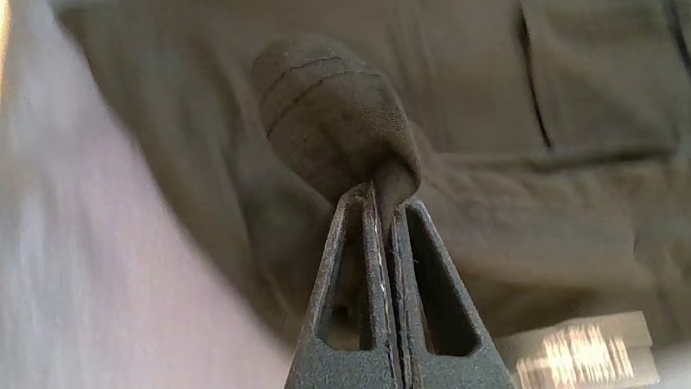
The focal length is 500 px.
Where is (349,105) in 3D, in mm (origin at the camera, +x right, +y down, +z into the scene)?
(1, -22, 125)

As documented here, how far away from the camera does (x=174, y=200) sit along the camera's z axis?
25.2 cm

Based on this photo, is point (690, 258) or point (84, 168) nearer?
point (84, 168)

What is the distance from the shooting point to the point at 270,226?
0.861ft

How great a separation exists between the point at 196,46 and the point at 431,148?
0.148 m

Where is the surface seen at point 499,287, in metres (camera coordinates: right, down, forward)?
(0.093, 0.056, 0.297)

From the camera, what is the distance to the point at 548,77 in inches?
13.79

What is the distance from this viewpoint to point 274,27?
0.965ft

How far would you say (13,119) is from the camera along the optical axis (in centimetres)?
25.3

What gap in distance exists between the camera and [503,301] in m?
0.301

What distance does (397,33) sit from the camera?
313mm

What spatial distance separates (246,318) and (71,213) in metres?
0.103

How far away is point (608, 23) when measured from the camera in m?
0.390

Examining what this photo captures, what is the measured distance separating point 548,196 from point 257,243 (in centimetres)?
18.9

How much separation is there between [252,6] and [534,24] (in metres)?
0.198

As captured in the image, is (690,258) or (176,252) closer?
(176,252)

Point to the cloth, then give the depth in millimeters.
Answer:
[335,126], 123 millimeters

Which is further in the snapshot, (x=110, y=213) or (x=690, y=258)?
(x=690, y=258)
